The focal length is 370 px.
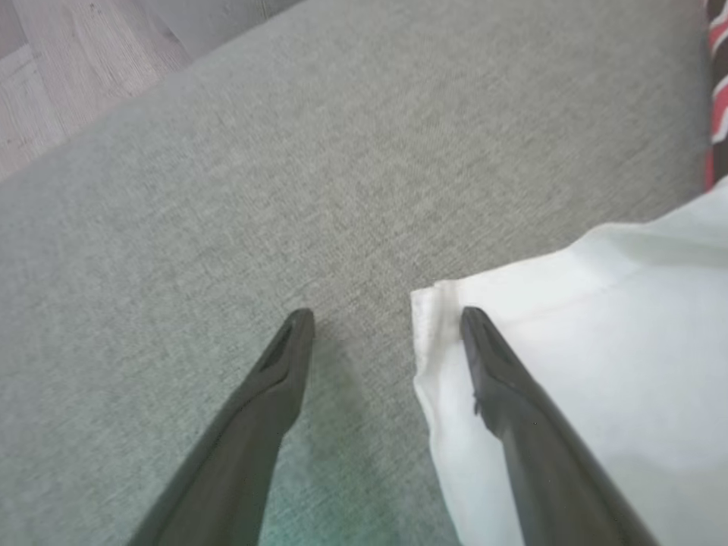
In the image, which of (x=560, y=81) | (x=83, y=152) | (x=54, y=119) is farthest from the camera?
(x=54, y=119)

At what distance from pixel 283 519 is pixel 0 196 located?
0.164m

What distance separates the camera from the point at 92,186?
140 mm

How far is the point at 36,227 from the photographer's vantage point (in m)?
0.137

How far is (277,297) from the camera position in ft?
0.367

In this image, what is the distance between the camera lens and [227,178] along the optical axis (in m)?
0.132

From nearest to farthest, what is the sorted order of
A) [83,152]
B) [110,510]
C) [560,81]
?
[110,510] < [560,81] < [83,152]

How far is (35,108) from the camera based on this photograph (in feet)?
2.195

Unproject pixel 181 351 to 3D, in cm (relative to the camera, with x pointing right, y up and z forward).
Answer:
(-5.3, -2.3, 11.0)

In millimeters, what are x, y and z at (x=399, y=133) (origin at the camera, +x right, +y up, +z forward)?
(12, 48, 128)

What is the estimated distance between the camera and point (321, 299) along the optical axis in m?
0.110

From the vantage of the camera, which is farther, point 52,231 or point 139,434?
point 52,231

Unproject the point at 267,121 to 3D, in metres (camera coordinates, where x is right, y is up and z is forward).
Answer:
(-0.035, 0.056, 0.140)

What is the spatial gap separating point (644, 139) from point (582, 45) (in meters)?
0.046

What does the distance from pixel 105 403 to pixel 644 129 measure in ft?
0.614

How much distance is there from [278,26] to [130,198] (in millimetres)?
92

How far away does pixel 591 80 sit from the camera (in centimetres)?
12.5

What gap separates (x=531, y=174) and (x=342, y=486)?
4.18 inches

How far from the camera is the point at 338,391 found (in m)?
0.100

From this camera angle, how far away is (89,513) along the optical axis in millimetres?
98

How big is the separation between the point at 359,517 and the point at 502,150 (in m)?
0.115

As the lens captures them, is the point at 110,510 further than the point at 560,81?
No

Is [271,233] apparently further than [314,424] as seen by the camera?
Yes
